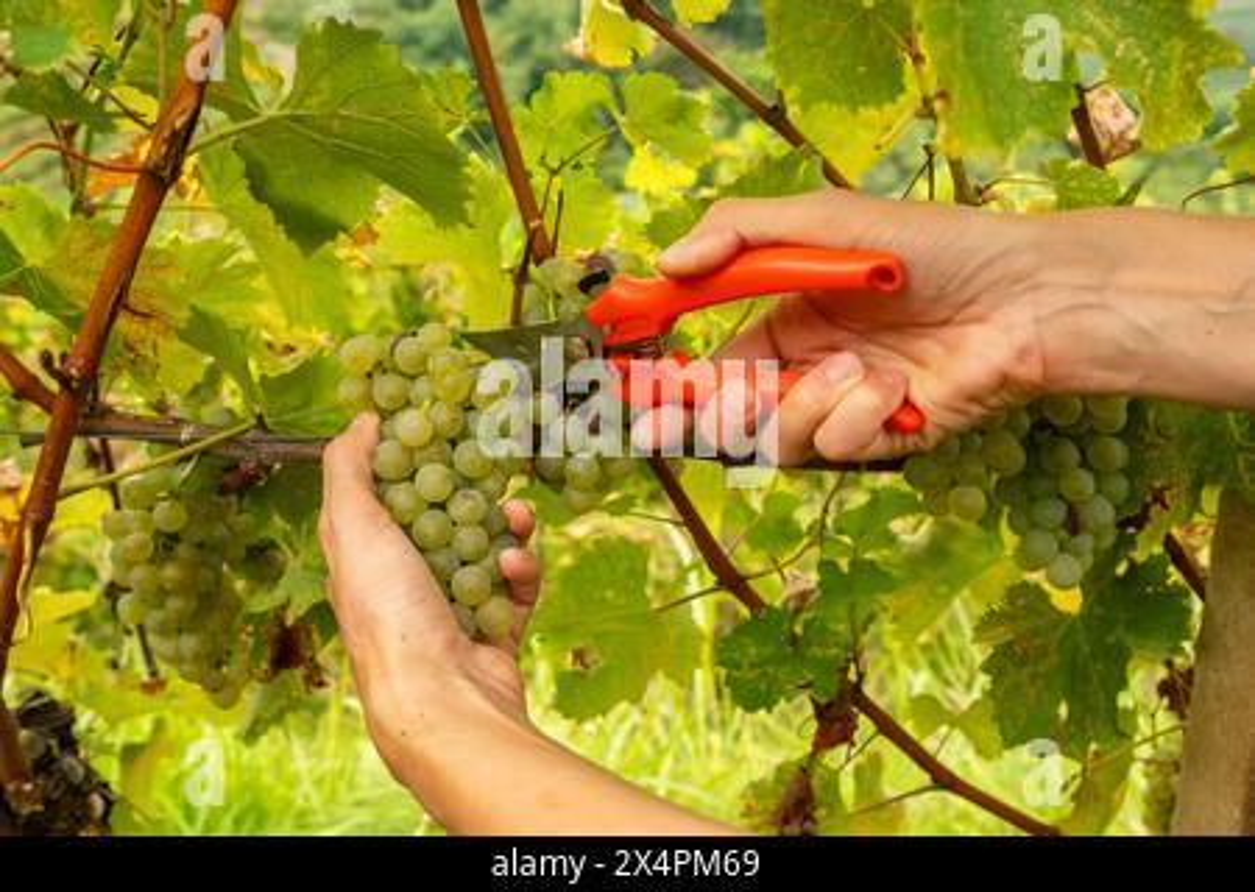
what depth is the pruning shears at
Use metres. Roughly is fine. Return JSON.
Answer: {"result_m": 1.2}
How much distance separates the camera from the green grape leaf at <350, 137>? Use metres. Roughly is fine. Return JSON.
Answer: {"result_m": 1.2}
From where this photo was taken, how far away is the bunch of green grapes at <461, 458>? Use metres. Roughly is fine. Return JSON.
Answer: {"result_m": 1.2}
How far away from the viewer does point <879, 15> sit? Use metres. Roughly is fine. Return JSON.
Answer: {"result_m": 1.2}
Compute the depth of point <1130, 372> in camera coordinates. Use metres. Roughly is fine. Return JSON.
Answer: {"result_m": 1.2}
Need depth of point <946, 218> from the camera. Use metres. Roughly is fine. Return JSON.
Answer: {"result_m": 1.2}
